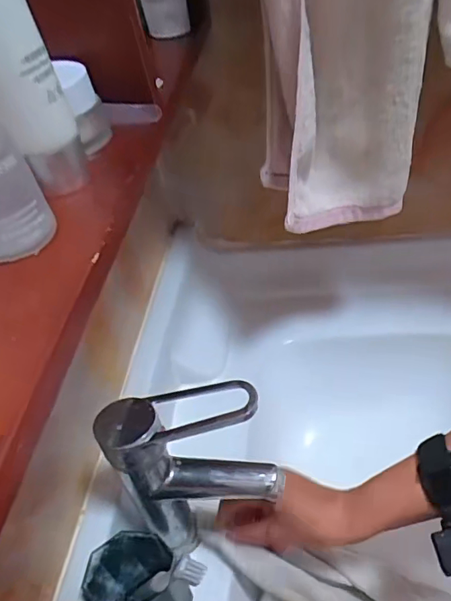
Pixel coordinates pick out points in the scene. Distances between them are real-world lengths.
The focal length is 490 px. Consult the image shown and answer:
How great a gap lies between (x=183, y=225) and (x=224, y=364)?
200mm

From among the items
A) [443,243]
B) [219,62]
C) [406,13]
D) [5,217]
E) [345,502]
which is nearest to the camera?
[5,217]

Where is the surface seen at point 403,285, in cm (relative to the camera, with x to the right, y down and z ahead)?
(23.8, -1.5, 64.2)

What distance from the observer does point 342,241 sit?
27.04 inches

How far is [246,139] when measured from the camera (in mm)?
639

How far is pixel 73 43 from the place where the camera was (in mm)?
388

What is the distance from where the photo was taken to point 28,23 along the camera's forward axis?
28.2 cm

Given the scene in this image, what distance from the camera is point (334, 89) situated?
17.74 inches

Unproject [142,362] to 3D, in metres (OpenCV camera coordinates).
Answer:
(-0.082, 0.072, 0.529)

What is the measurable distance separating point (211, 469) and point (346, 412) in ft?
0.889

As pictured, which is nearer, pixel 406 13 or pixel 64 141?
pixel 64 141

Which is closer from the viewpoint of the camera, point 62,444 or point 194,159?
point 62,444

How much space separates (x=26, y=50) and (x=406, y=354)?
1.535 ft

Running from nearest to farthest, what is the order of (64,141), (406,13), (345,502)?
(64,141)
(345,502)
(406,13)

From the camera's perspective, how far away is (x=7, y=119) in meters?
0.288

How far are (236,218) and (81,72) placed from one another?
37.6 centimetres

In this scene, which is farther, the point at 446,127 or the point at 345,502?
the point at 446,127

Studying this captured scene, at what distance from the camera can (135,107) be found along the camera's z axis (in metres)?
0.371

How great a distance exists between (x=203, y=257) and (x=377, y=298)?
234 mm

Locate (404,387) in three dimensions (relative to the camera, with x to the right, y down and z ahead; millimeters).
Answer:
(221, 107, 568)

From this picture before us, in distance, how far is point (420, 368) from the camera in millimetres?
569

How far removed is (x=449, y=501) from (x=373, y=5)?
357 millimetres

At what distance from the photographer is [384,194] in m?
0.478
